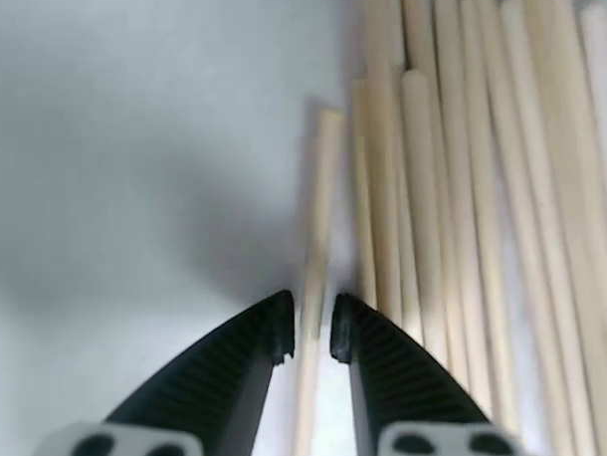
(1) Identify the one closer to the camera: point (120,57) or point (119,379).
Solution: Point (120,57) is closer to the camera.
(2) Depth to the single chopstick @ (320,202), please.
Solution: Roughly 0.123 m from the viewpoint.
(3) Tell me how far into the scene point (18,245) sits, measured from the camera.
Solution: That's 0.123 m.
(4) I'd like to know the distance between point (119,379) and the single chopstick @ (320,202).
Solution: Somewhere around 0.080 m.
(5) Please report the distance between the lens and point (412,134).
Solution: Estimated at 0.127 m.
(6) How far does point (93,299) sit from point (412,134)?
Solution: About 0.101 m apart.
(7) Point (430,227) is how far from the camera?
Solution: The depth is 0.132 m.
